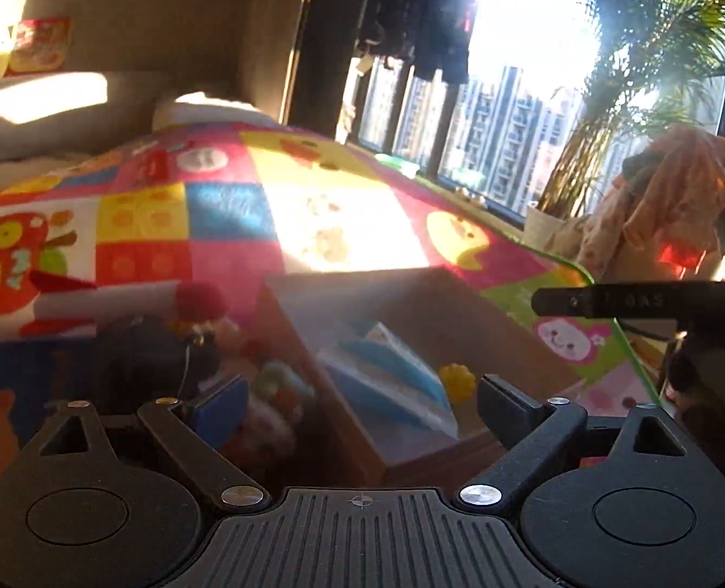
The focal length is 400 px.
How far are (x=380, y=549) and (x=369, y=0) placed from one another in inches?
71.71

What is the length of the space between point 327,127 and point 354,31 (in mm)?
352

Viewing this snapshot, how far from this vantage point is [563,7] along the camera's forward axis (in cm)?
161.8

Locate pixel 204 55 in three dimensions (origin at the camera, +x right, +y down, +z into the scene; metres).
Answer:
(-0.558, -0.834, 1.161)

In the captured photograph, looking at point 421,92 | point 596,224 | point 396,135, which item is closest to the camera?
point 596,224

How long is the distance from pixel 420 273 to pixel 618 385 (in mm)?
254

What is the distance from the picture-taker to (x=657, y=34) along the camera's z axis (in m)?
1.100

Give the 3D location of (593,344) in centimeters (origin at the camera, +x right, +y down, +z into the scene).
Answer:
(27.6, 6.2, 42.5)

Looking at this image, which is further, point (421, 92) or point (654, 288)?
point (421, 92)

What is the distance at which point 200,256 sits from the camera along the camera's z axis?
365 mm

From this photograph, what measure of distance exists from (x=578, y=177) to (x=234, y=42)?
1.521m

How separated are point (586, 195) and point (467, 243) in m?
1.390

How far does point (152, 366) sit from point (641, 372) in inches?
18.88

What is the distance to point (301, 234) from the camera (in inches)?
17.27

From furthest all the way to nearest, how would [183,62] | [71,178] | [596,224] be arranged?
[183,62]
[596,224]
[71,178]

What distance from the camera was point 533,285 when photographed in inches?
20.41

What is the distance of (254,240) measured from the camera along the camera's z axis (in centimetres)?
40.3

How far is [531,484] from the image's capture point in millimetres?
63

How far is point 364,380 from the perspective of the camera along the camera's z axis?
23.2 cm

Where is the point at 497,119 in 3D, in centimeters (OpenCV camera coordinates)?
(90.1, -115.3, 240.6)

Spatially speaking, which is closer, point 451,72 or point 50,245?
point 50,245

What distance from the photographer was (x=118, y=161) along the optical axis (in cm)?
52.3

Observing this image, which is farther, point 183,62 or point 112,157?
point 183,62
